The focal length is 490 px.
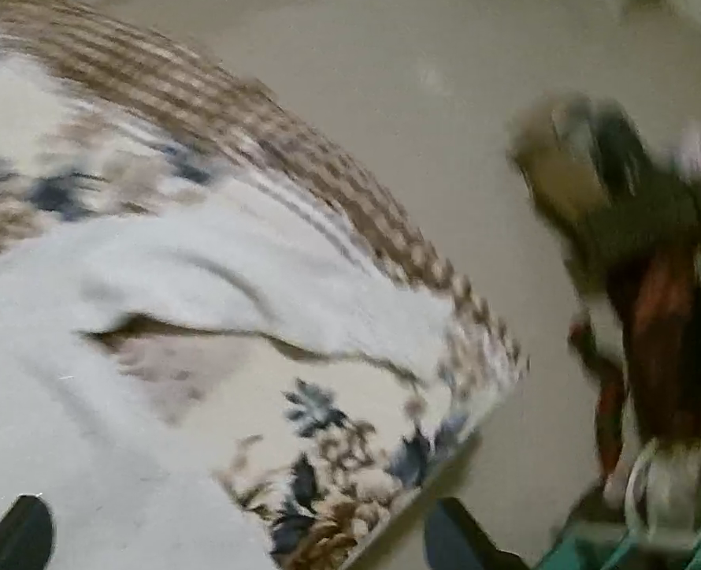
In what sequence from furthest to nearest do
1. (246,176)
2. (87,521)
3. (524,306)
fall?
(524,306) > (246,176) > (87,521)

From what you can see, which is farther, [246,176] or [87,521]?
[246,176]

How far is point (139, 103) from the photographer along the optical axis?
1.821 feet

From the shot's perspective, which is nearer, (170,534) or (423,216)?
(170,534)

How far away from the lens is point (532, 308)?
990 millimetres

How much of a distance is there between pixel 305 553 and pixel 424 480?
130 mm

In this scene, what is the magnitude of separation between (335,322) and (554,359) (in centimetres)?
67.6

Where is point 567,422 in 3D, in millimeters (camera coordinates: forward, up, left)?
(897, -253, -457)

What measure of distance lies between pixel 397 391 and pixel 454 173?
0.795 m

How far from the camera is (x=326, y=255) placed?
47.4 centimetres

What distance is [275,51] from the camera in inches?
50.46

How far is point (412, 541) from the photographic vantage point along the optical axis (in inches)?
30.65

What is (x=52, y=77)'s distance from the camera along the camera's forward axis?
0.586 meters

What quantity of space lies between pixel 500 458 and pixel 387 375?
0.539 m

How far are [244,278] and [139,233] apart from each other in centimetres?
12.6

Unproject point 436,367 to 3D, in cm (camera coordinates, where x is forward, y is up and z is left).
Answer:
(44.5, -7.4, -8.2)

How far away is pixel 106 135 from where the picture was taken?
0.533 meters

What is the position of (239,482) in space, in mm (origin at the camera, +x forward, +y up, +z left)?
(400, -176, 96)

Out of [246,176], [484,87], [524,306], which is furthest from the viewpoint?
[484,87]

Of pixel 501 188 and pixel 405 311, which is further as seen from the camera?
pixel 501 188

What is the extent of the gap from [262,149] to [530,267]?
71.6 cm

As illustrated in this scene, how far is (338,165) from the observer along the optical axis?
0.521 m

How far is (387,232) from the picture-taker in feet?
1.621
